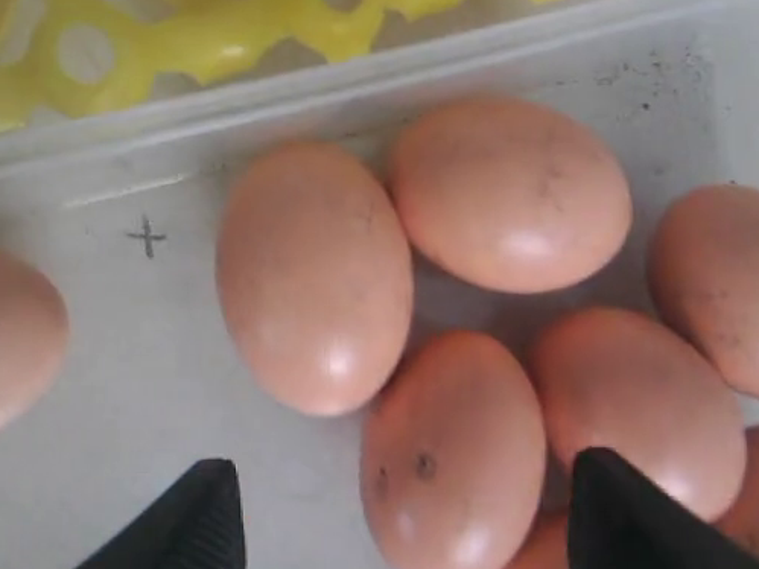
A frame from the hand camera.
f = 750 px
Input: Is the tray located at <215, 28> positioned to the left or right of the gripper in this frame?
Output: Easy: left.
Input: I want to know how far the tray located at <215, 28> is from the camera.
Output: The camera is 5.9 inches from the tray located at <215, 28>.
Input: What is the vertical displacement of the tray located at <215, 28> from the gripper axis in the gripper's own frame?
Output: A correction of 2.8 inches up.
